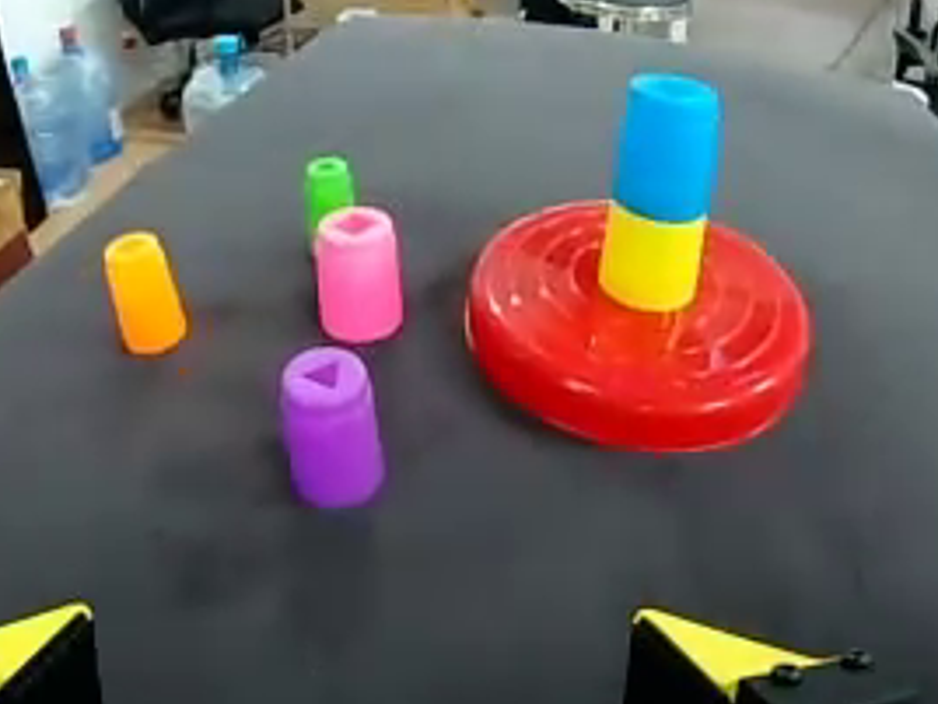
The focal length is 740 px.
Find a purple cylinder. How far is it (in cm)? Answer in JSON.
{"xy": [330, 436], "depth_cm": 26.3}
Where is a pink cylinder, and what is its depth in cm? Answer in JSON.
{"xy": [355, 243], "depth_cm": 33.3}
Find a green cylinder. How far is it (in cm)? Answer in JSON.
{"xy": [323, 173], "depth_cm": 39.5}
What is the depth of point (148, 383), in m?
0.35
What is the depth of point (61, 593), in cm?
25.2
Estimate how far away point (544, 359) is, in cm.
30.9
